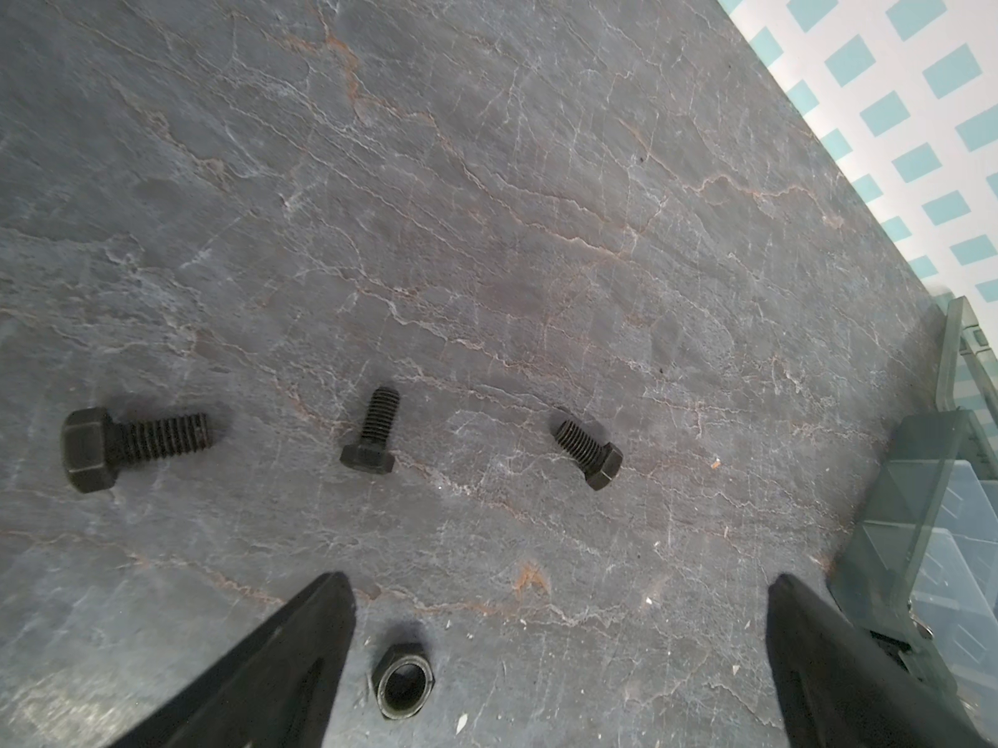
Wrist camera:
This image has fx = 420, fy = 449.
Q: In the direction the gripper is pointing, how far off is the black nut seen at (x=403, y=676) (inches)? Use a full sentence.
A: Projected onto the approach axis, the distance from the fingertips to the black nut seen at (x=403, y=676) comes to 1.5 in.
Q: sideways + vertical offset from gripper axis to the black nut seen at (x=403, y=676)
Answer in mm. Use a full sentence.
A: In the gripper's own frame, pointing the fingers straight at the black nut seen at (x=403, y=676) calls for a shift of 60 mm to the left and 95 mm down.
